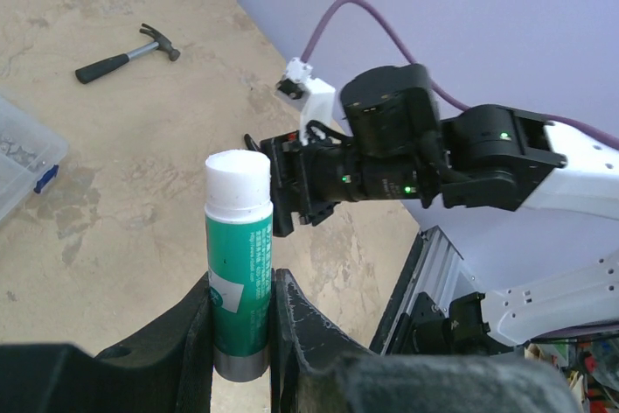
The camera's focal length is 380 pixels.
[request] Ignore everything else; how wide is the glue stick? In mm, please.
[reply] ~18 mm.
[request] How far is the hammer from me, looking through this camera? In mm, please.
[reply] ~479 mm.
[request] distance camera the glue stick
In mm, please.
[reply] ~95 mm.
